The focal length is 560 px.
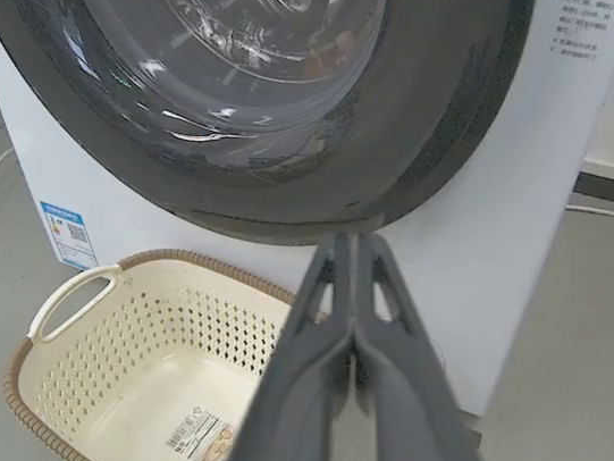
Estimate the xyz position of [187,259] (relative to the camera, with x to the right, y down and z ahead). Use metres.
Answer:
(-0.135, 0.032, 0.641)

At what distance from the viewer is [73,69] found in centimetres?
52.8

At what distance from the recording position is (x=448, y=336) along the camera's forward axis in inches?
22.07

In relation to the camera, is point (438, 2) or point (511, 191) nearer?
point (438, 2)

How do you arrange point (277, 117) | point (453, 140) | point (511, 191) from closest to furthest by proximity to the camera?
point (453, 140), point (511, 191), point (277, 117)

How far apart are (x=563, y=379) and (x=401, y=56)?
519 mm

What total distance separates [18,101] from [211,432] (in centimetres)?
43.0

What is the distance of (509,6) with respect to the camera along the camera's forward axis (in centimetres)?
30.9

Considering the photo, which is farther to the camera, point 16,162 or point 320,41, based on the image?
point 16,162

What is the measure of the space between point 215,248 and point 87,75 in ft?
0.733

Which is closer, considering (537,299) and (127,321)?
(127,321)

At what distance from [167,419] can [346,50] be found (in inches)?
18.12

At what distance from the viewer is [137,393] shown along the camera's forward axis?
0.679m

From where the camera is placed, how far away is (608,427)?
642mm

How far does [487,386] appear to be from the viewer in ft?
1.917

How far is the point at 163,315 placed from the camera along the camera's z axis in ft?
2.258

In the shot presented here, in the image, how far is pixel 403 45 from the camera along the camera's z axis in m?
0.366

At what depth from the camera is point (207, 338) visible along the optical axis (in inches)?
27.52

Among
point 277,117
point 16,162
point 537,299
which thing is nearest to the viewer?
point 277,117

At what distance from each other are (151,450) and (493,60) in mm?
534

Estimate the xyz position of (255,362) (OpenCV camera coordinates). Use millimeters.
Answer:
(-61, 158, 677)

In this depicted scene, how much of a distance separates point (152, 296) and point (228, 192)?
8.86 inches

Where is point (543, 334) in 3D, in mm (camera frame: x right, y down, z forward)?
(324, 143, 749)
